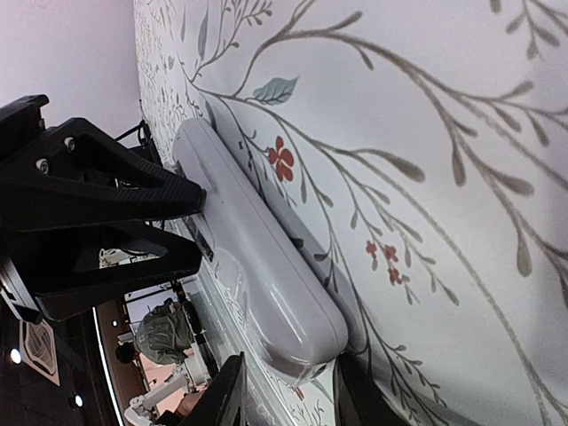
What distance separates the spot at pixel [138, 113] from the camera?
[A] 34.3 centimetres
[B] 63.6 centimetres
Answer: B
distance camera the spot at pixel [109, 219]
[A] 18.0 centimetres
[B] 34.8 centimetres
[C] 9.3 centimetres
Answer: C
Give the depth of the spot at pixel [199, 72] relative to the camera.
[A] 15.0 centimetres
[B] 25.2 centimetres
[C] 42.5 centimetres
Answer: A
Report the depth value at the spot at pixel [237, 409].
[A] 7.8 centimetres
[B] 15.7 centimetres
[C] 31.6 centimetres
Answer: A
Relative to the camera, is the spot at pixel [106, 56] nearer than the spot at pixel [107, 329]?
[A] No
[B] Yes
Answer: B
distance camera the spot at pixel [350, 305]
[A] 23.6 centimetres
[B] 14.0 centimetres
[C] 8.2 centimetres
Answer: C
